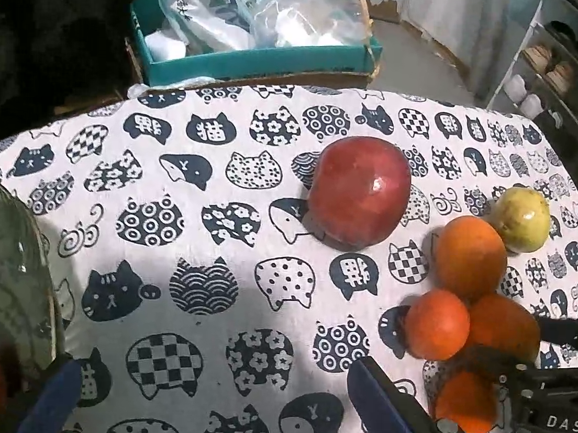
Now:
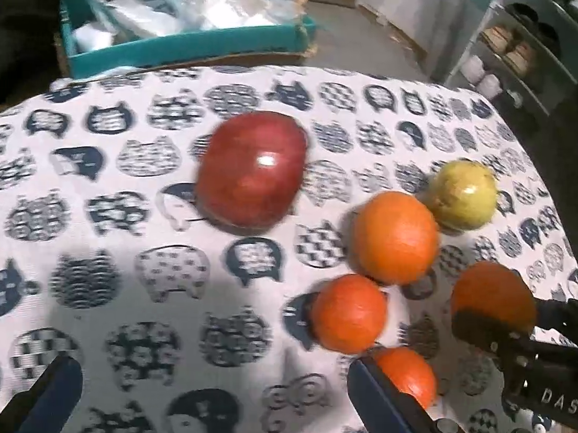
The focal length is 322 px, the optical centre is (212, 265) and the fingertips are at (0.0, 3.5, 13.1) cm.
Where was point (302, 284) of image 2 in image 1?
[393, 297]
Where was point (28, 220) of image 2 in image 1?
[141, 224]
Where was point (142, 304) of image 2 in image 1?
[258, 312]
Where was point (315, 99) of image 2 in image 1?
[396, 124]
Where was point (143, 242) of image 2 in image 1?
[256, 253]
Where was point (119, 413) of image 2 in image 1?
[237, 417]
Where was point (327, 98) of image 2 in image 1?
[405, 123]
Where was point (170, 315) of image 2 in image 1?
[284, 323]
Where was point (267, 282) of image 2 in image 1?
[366, 294]
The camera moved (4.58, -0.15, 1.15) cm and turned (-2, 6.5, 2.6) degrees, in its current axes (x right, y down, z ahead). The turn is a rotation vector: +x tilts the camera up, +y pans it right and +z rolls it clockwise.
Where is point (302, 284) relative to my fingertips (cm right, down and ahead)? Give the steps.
Match in image 1: (393, 297)
Lens distortion: too large to triangulate
Estimated depth ≈ 19.7 cm
Right of the camera = (x - centre x) · depth / focal length = (302 - 212) · 19.7 / 322 = 5.5 cm
Down from the camera = (y - centre y) · depth / focal length = (284 - 265) · 19.7 / 322 = 1.2 cm
From the fingertips = (right, down, depth) - fingertips = (5.5, 1.2, 19.7) - (0.0, 3.5, 13.1) = (5.5, -2.3, 6.6) cm
Between the fingers? no
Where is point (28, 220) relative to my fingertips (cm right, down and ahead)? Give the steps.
Match in image 1: (141, 224)
Lens distortion: too large to triangulate
Estimated depth ≈ 17.1 cm
Right of the camera ≈ -11.2 cm
Down from the camera ≈ -2.7 cm
From the fingertips = (right, down, depth) - fingertips = (-11.2, -2.7, 17.1) - (0.0, 3.5, 13.1) = (-11.2, -6.2, 4.0) cm
Between the fingers? no
